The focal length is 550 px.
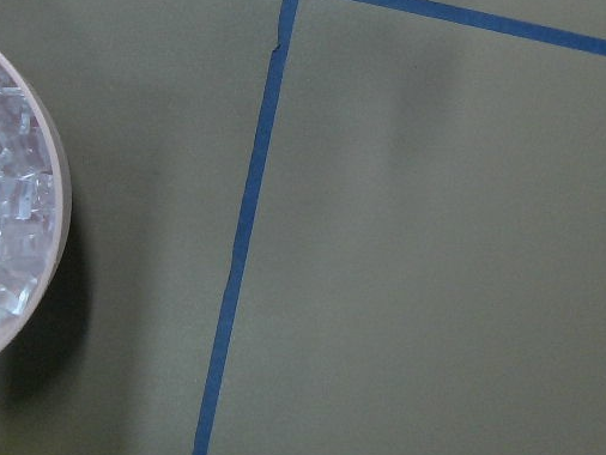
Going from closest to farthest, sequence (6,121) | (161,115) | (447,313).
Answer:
(6,121) → (161,115) → (447,313)

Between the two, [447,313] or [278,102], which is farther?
[447,313]

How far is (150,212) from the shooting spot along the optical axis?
356mm

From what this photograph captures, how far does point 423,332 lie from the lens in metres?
0.384

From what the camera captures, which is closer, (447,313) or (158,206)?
(158,206)

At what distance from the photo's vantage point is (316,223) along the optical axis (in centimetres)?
36.8

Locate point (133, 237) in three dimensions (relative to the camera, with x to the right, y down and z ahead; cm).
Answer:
(-11.1, 0.7, 35.7)

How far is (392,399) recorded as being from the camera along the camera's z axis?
0.387 m

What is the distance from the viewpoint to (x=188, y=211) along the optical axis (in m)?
0.358

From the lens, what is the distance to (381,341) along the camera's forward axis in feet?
1.253

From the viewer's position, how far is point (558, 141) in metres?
0.376

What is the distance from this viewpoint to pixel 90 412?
1.208ft

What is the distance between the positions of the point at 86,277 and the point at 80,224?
0.114ft

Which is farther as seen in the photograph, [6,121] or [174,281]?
[174,281]

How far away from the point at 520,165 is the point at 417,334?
0.132m

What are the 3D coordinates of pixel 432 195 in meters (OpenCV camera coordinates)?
(0.086, -0.021, 0.373)

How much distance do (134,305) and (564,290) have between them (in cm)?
29.0

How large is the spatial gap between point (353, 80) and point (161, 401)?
0.814ft

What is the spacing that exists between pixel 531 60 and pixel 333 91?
13.2 cm

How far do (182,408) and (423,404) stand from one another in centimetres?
16.4

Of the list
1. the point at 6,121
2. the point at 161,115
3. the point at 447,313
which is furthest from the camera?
the point at 447,313

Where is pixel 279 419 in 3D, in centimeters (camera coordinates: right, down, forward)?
(-1.6, 13.0, 38.2)

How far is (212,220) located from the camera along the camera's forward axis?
361mm
